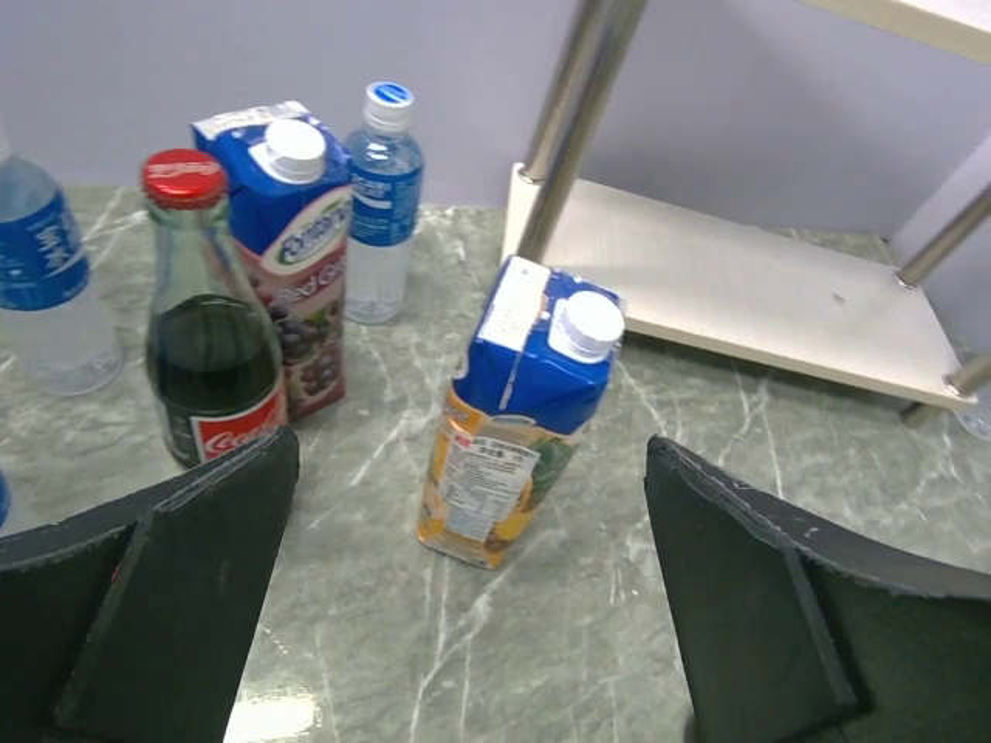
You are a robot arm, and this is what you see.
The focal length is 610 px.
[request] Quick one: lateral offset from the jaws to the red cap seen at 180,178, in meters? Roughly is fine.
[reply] 0.10 meters left
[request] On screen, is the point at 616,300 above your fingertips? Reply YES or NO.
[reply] YES
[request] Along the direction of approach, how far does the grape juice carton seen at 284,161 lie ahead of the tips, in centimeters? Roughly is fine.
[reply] 19 centimeters
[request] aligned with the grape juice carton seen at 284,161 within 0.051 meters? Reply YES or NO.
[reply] NO
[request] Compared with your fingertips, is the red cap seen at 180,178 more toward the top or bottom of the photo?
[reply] top
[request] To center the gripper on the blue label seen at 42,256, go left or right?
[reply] left
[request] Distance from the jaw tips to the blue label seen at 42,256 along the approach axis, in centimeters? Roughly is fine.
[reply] 19 centimeters
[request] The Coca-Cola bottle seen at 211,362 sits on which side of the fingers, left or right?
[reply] left
